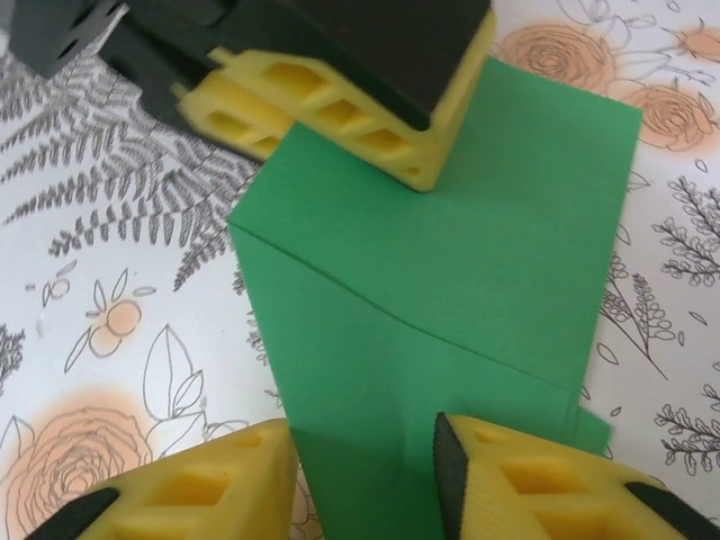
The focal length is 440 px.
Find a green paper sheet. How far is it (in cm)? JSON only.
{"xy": [406, 306], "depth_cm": 11.3}
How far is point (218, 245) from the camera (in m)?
0.135
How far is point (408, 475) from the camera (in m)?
0.104
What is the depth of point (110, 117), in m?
0.160
